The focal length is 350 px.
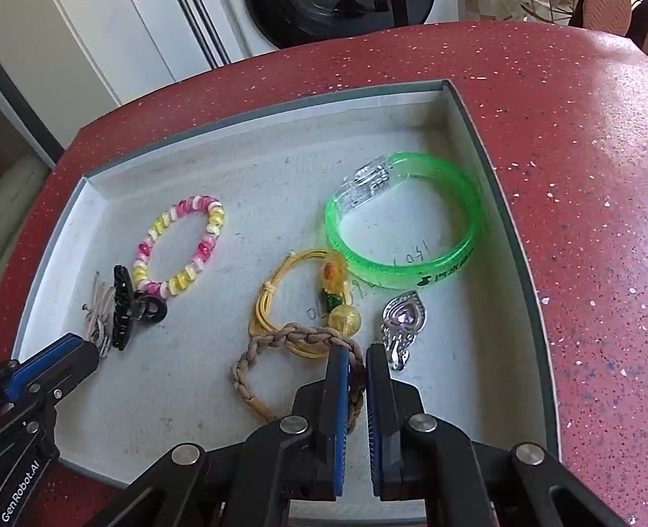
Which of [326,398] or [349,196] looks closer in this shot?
[326,398]

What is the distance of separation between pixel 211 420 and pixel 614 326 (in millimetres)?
189

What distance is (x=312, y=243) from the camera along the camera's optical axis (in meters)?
0.18

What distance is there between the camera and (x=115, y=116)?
0.38 metres

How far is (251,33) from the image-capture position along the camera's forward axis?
816 millimetres

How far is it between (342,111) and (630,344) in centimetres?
20.2

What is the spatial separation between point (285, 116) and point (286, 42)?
83.8 centimetres

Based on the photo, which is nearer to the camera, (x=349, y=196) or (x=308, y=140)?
(x=349, y=196)

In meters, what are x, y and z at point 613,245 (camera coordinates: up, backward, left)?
(0.010, -0.135, -0.148)

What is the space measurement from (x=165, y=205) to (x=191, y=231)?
0.05 metres

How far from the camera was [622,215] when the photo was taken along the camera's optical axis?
141mm

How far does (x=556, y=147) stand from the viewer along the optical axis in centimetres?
17.5

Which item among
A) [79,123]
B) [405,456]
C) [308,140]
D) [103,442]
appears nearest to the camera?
[405,456]

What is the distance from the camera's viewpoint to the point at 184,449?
6.9 cm

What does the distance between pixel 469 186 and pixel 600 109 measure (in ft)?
0.53

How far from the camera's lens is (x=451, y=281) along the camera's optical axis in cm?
14.5

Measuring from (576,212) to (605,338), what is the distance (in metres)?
0.07

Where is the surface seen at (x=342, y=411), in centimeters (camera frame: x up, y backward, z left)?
(-3.9, -8.6, -0.4)

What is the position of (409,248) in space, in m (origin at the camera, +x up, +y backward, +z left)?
(0.007, -0.161, -0.040)

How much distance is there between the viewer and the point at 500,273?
12.9 centimetres

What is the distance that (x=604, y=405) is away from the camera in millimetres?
102

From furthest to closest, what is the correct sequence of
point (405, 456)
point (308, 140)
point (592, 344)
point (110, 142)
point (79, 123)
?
point (79, 123) → point (110, 142) → point (308, 140) → point (592, 344) → point (405, 456)

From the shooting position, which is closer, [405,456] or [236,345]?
[405,456]
